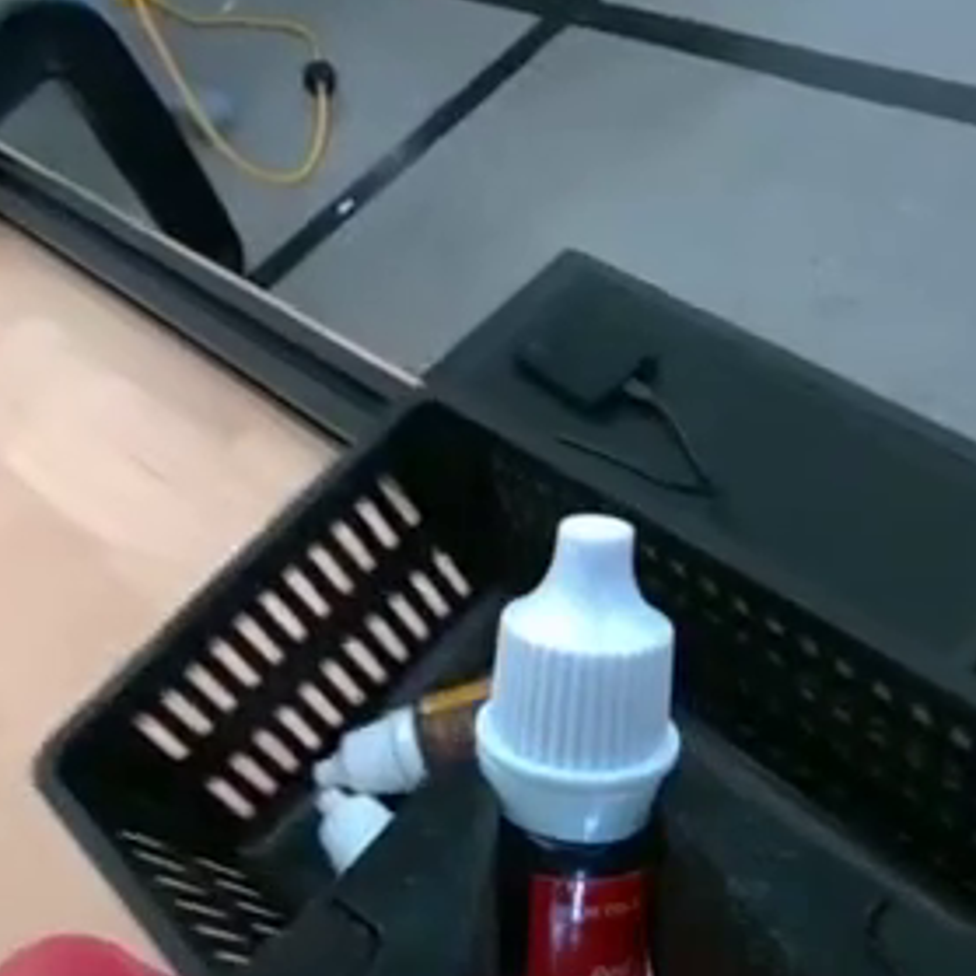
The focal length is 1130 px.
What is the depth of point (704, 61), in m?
1.752
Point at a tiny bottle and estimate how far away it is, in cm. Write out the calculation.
Location: (571, 722)
Edge pixels: (491, 788), (655, 788)
Size in the image = 655 − 491 = 164 px
Real size ≈ 1.4 cm
Distance = focal length × real size ÷ size in the image = 1130 × 1.4 ÷ 164 = 9.6 cm
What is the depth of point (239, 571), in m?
0.223
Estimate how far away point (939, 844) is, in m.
0.186
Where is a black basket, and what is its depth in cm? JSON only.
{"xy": [970, 799], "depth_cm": 17.2}
